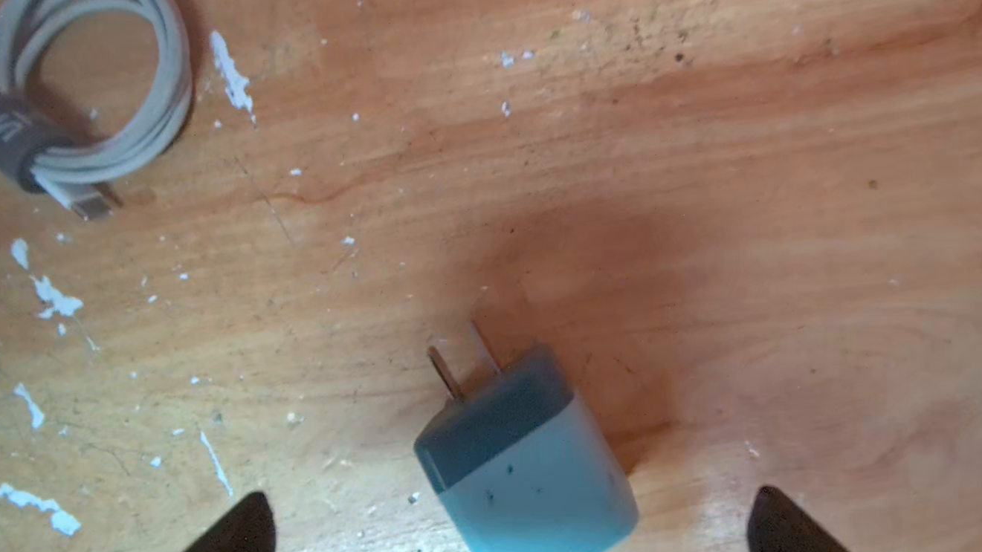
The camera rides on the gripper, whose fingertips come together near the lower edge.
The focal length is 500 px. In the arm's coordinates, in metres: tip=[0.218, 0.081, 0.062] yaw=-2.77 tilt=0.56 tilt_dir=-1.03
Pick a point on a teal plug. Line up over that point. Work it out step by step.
Teal plug: pixel (512, 452)
Spot straight below the gripper: (528, 468)
Offset right in the image ≈ -0.004 m
Offset up in the image ≈ 0.004 m
Image right, in the arm's axes = (cos(yaw), sin(yaw)) = (cos(-2.77), sin(-2.77)) = (-0.932, -0.363)
Image up, in the arm's axes = (-sin(yaw), cos(yaw)) = (0.363, -0.932)
Move = offset right * image right + offset up * image up = -0.004 * (-0.932, -0.363) + 0.004 * (0.363, -0.932) = (0.005, -0.002) m
Goal = tip + move = (0.218, 0.081) + (0.005, -0.002) = (0.223, 0.079) m
Distance to move = sqrt(0.005^2 + (-0.002)^2) = 0.005 m
Lined up before the move (within 0.02 m)? 0.005 < 0.02, so yes
